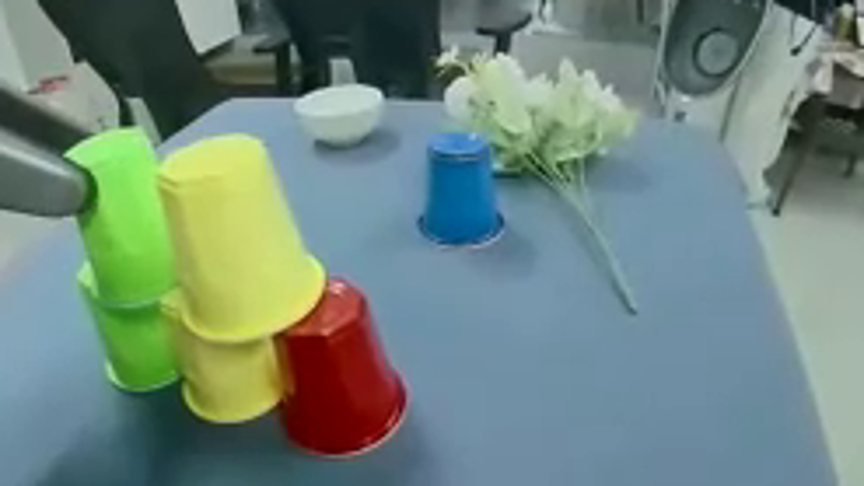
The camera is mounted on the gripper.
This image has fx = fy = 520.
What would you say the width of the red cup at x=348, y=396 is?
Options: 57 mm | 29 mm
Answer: 57 mm
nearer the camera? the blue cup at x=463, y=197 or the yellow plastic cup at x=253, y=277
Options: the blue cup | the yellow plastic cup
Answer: the yellow plastic cup
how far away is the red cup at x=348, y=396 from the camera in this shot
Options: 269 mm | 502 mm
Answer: 269 mm
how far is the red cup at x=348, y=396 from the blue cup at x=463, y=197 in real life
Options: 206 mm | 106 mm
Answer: 206 mm
